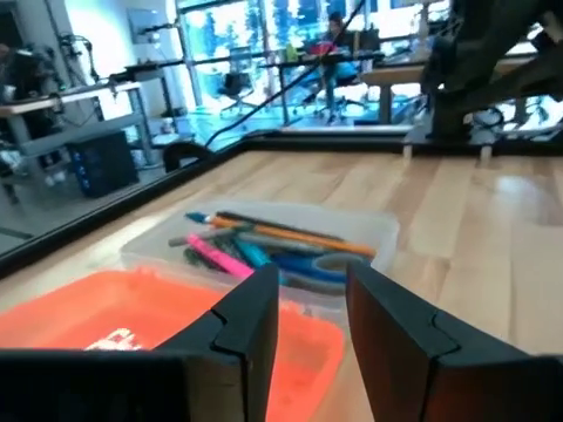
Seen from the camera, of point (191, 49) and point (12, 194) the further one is point (191, 49).
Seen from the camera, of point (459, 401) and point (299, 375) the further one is point (299, 375).
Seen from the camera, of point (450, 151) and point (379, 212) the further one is point (450, 151).
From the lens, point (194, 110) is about 449.4 centimetres away.
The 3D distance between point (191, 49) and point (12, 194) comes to 244.0 centimetres.
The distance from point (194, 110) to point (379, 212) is 439.4 centimetres.
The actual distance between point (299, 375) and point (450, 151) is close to 46.3 centimetres.
